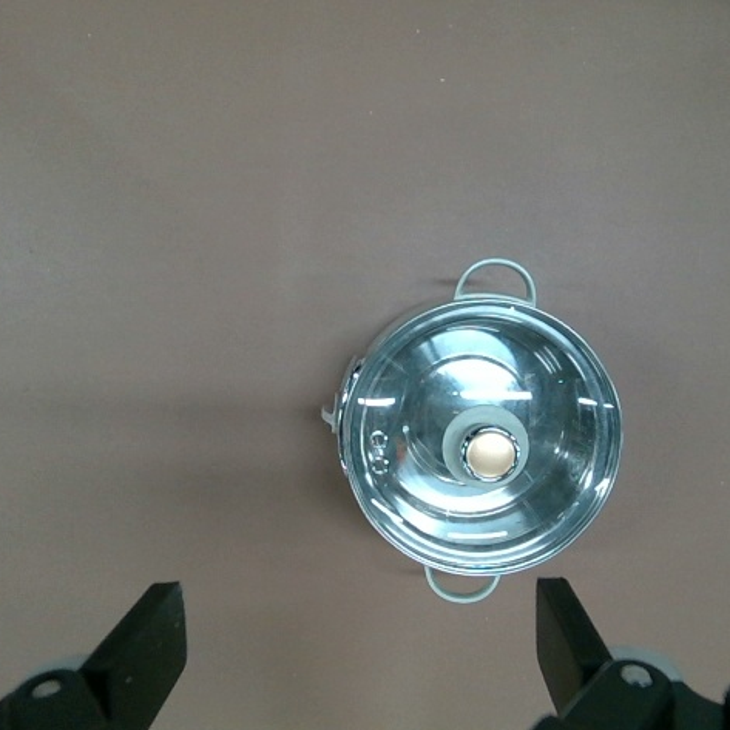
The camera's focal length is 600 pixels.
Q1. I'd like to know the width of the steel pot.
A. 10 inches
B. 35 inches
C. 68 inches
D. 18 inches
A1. A

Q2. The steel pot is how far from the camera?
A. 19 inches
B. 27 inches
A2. A

